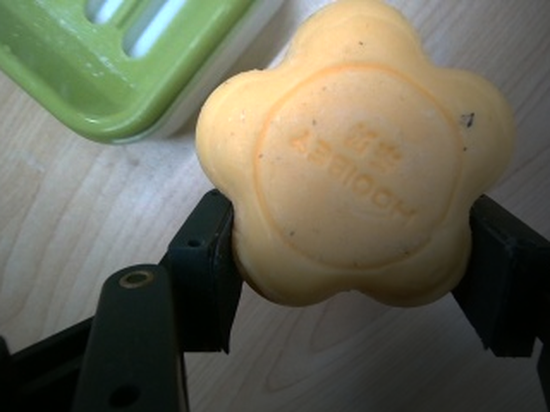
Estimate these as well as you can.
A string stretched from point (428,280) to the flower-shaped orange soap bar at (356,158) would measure 2.7 cm.
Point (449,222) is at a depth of 6.5 cm.
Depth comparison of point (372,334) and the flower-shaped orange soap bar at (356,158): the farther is point (372,334).
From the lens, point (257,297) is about 15.9 cm away.
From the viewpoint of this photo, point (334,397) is 16.3 cm away.
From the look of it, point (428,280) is 6.8 cm from the camera.
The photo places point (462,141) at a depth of 6.0 cm.
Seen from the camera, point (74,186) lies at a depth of 16.0 cm.
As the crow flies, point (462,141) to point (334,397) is 14.1 cm.
